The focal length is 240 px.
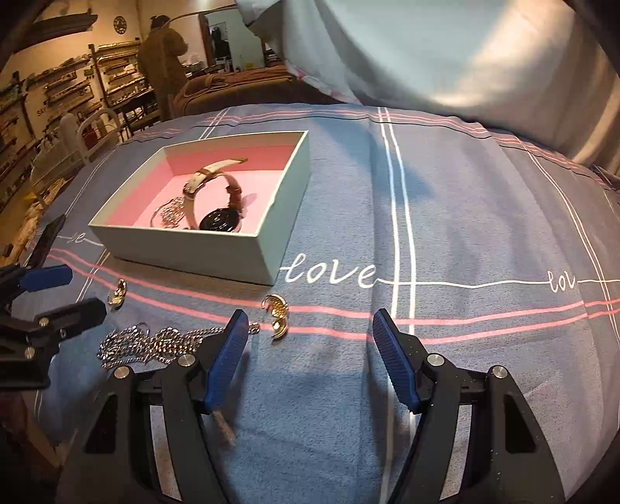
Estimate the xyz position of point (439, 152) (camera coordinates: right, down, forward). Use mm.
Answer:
(176, -134, 270)

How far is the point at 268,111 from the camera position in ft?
1.26

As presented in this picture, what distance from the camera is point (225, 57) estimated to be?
11.070 feet

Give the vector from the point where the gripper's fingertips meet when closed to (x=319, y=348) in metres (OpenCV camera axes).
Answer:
(0.005, 0.021, 0.003)

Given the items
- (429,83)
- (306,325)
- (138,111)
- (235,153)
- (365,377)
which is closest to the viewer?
(365,377)

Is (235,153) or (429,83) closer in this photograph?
(235,153)

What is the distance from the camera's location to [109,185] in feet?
1.01

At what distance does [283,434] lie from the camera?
0.322ft

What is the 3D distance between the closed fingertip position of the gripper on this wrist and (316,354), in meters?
0.02

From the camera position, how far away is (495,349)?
0.12m

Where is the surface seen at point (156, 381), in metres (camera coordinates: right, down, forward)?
(-0.055, 0.047, 0.063)

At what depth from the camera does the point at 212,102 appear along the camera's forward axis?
3.014ft

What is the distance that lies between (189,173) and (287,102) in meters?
0.92

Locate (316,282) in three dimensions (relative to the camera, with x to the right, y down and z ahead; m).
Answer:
(0.004, 0.022, 0.160)

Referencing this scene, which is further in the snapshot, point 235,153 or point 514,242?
point 235,153

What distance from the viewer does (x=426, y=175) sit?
0.795 ft

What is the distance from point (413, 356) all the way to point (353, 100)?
0.58 m

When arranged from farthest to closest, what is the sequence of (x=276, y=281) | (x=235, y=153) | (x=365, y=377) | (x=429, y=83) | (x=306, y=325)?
(x=429, y=83) > (x=235, y=153) > (x=276, y=281) > (x=306, y=325) > (x=365, y=377)

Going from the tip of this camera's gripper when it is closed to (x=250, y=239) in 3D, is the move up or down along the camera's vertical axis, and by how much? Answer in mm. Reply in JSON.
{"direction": "up", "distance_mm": 42}

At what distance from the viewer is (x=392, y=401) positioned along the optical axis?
0.11 meters

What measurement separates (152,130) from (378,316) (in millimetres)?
618

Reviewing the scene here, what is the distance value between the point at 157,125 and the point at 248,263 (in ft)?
1.86

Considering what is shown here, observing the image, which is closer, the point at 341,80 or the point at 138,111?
the point at 341,80

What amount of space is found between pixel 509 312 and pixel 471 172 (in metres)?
0.19

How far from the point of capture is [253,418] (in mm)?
104

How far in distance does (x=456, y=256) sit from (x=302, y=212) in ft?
0.46

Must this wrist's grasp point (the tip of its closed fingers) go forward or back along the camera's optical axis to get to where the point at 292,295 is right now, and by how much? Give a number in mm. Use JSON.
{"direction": "forward", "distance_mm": 27}
